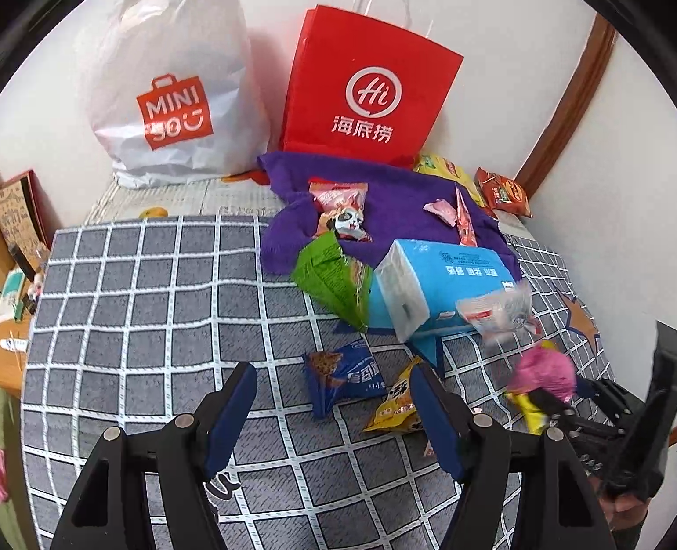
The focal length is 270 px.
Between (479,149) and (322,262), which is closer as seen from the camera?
(322,262)

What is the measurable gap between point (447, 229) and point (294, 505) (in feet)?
1.350

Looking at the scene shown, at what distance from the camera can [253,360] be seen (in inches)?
7.94

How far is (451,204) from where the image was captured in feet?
1.466

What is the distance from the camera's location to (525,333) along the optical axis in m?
0.307

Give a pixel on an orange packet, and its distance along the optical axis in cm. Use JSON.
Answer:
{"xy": [503, 194], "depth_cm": 58.8}

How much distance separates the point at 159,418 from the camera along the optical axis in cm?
14.6

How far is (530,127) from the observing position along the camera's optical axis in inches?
20.71

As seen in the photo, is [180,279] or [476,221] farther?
[476,221]

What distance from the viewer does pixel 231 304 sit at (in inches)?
8.88

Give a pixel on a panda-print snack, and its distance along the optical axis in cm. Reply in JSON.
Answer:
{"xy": [347, 220], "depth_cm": 27.4}

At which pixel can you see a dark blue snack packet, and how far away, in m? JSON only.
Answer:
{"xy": [345, 378], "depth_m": 0.196}

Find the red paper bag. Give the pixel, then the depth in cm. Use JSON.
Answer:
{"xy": [369, 88], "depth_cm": 33.2}

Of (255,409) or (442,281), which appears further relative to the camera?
(442,281)

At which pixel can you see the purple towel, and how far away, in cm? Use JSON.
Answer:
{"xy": [400, 198], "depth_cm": 42.7}

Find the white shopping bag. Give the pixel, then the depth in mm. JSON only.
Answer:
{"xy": [171, 93], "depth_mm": 225}

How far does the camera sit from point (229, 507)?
118 mm

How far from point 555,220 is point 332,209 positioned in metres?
0.729

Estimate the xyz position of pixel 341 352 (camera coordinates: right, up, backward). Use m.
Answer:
(0.003, -0.062, -0.214)

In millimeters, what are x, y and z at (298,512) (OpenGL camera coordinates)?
(-27, -158, -128)

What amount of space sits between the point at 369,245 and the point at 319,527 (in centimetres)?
25.6

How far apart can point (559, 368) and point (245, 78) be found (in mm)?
440

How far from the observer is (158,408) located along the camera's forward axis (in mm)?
151
